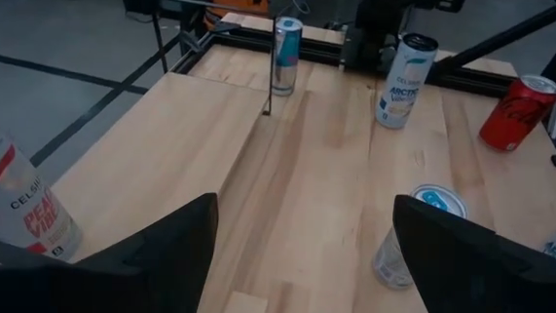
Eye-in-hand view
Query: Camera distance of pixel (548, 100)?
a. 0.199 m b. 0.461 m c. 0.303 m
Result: b.
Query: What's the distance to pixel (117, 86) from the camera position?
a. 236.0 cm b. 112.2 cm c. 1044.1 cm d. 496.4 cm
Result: a.
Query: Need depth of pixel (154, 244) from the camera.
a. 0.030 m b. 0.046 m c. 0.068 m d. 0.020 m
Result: c.
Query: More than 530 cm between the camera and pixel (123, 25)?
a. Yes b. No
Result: b.
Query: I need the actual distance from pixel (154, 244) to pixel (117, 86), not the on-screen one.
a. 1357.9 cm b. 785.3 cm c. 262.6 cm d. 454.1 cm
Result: c.
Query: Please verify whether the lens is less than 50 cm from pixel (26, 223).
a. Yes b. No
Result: a.
